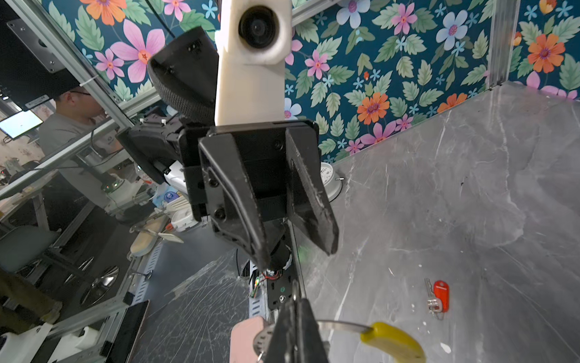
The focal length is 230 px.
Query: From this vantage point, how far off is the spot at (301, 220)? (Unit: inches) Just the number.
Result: 6.3
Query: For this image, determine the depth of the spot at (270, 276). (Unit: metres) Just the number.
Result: 0.512
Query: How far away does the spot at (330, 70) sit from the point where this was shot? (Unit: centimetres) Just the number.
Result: 64.0
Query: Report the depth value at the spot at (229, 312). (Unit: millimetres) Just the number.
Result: 506
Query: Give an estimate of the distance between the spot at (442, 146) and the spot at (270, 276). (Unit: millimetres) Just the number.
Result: 525
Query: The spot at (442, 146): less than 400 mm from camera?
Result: No.
